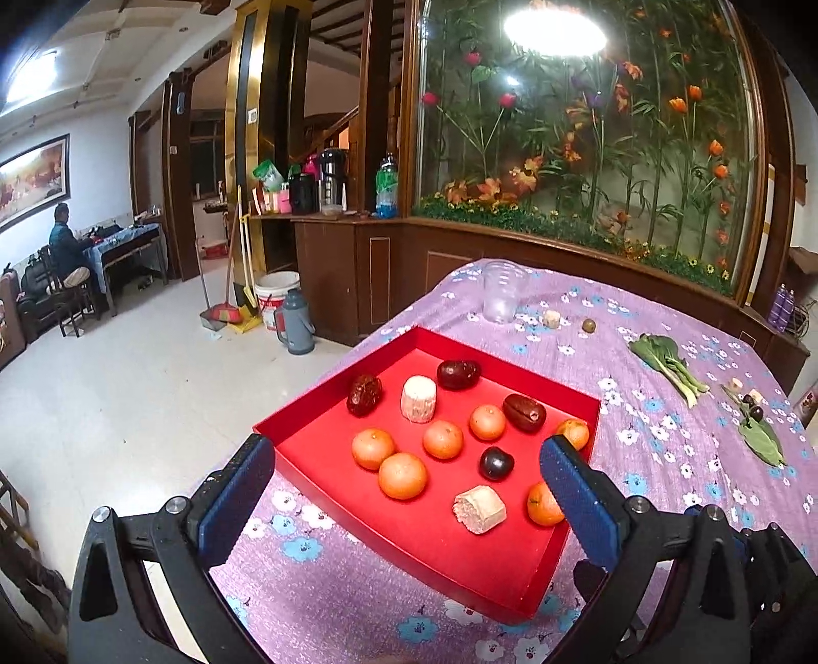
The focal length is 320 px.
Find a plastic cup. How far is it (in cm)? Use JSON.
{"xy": [504, 280], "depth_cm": 45.7}
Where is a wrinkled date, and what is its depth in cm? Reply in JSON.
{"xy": [524, 411], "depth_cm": 27.7}
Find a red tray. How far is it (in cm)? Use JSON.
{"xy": [498, 572], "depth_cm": 16.6}
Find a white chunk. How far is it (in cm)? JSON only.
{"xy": [478, 508], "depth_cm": 18.4}
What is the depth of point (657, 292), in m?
1.070
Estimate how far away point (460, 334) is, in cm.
45.2
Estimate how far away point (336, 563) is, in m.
0.171
